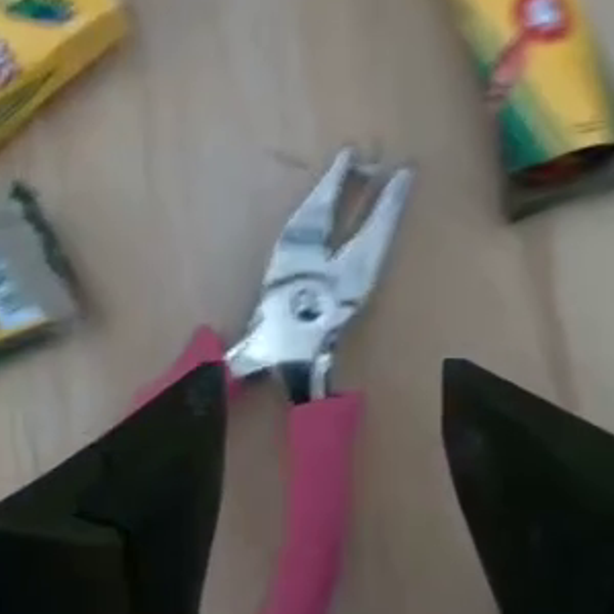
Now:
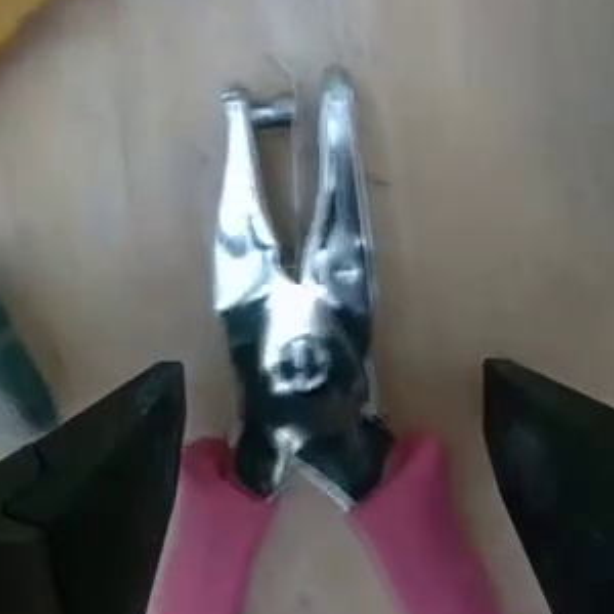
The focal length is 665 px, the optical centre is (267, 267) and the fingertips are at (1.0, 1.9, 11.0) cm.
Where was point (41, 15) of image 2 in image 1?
[97, 64]
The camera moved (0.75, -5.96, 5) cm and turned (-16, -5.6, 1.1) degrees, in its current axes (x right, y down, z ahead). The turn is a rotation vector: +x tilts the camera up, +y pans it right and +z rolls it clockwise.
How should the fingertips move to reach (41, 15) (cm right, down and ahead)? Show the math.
In image 1: (97, 64)
Lens distortion: small
Corrected for the turn = (97, 64) rotated by (16, 5.6, -1.1) degrees = (141, -154)
Shift in y = -154 - 15 = -169 px
Pixels from centre = -154 - 267 = -421 px
Depth = (focal length · move down - pixels from centre · move ahead) / shift = (665 · (-5.96) - (-421) · 5) / (-169) = (-3963.4 - (-2105)) / (-169) = -1858.4 / (-169) = 11.0 cm
Right of the camera = (x - centre x) · depth / focal length = (41 - 267) · 11.0 / 665 = -3.7 cm
Down from the camera = (y - centre y) · depth / focal length = (15 - 267) · 11.0 / 665 = -4.2 cm
From the fingertips = (right, down, depth) - fingertips = (-3.7, -4.2, 11.0) - (1.0, 1.9, 11.0) = (-4.7, -6.1, 0.0) cm
Between the fingers? no
